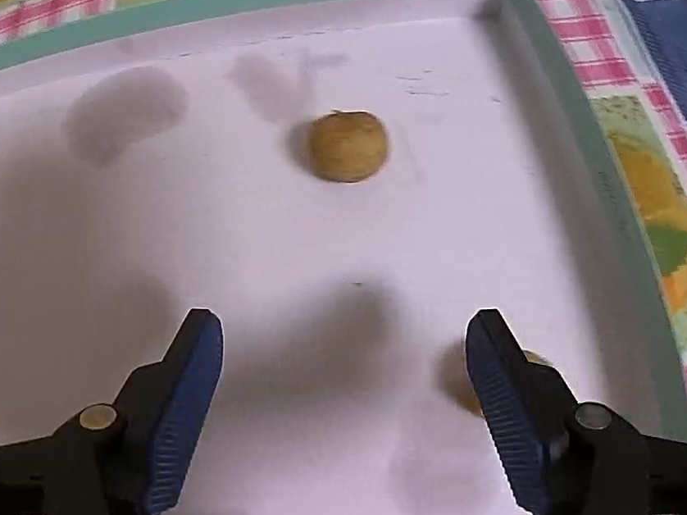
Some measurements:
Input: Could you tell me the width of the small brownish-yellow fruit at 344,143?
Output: About 2.7 cm
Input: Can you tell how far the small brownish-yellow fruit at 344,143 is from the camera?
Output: About 16.2 cm
